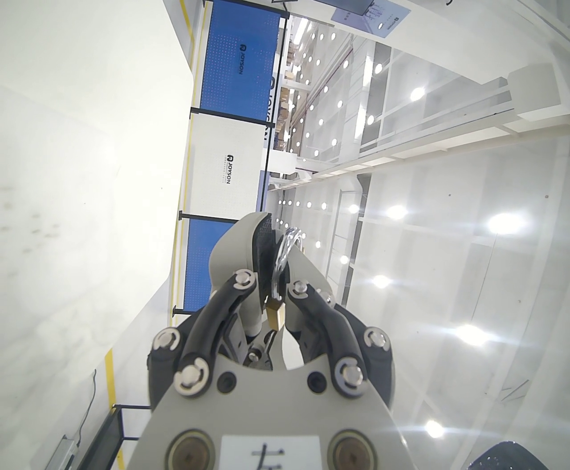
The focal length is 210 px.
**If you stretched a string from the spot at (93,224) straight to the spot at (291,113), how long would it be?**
Roughly 11.09 m in a straight line.

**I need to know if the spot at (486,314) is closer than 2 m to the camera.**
No.

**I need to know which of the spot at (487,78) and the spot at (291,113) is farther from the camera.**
It's the spot at (291,113).

